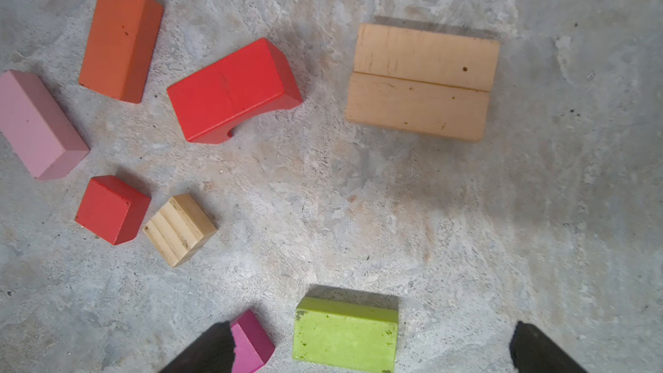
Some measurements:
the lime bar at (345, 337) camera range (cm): 17
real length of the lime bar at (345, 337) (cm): 6
